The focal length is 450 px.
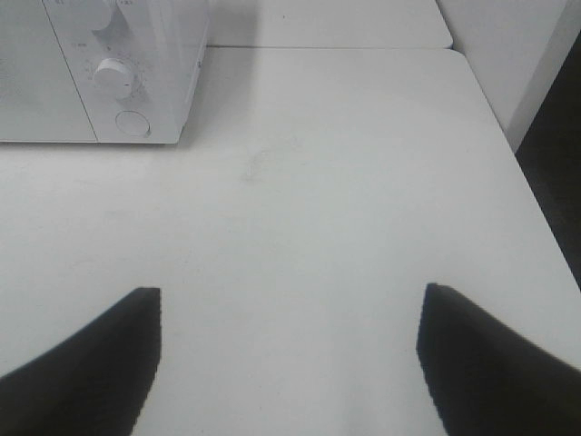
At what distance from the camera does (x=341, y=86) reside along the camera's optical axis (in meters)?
0.635

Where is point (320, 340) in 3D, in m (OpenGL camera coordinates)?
(0.025, -0.117, -0.382)

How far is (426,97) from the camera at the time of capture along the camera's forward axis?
2.037 feet

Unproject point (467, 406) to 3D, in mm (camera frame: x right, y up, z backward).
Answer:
(37, -43, -96)

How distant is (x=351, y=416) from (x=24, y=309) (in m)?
0.293

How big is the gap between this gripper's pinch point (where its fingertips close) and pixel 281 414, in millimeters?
257

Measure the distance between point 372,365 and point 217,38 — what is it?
0.551m

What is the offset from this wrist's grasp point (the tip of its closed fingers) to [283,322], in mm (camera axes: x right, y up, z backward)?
(-6, -74, -271)

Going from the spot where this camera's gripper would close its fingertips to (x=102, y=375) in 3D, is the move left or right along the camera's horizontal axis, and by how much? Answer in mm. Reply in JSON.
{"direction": "left", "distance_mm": 35}

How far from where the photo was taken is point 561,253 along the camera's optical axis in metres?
0.447

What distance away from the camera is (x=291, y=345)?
37.8 cm

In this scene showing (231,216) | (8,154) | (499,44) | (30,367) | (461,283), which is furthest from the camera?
(499,44)

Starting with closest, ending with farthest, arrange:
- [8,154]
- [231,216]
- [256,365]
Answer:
[256,365] → [231,216] → [8,154]

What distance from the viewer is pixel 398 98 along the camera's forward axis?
0.620m

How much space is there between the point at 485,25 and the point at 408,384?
0.513 metres

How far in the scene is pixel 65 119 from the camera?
19.72 inches

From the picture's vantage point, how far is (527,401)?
73mm

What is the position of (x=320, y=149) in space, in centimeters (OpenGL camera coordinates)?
(3.7, 6.2, -54.6)

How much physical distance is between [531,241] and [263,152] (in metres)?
0.302

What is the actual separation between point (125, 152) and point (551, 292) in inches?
18.57

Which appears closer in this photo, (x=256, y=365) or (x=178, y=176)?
(x=256, y=365)

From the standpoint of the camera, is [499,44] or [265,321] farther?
[499,44]

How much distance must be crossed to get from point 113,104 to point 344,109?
0.285 metres

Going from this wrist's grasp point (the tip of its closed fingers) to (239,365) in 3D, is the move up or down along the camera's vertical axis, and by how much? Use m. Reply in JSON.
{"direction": "down", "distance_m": 0.102}

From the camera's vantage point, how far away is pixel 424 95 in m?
0.624

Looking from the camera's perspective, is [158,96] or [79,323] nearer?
[79,323]

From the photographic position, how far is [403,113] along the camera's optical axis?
59.8 cm
